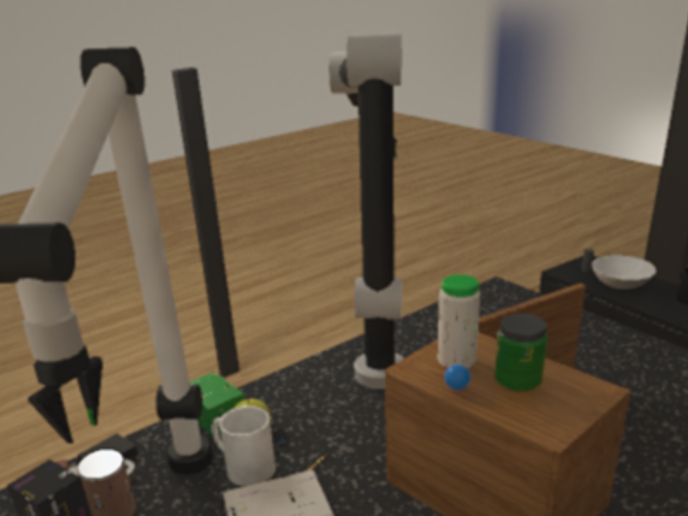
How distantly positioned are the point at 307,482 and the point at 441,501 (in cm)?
23.2

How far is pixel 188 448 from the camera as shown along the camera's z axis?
1.243 meters

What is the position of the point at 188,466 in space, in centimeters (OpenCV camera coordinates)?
(-28.4, 38.3, 123.8)

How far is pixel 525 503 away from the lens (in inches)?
38.51

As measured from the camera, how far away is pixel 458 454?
3.450 feet

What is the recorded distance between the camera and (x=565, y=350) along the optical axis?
142.1cm

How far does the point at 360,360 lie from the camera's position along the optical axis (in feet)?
5.030

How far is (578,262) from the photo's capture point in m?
2.141

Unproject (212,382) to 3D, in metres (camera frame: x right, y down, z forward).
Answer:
(-0.269, 0.260, 1.413)

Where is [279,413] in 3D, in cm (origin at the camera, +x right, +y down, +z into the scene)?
(-13.3, 32.5, 141.7)

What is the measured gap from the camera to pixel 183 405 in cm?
120.0

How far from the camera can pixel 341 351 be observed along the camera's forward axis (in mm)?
1641

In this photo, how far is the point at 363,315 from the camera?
143.9 centimetres
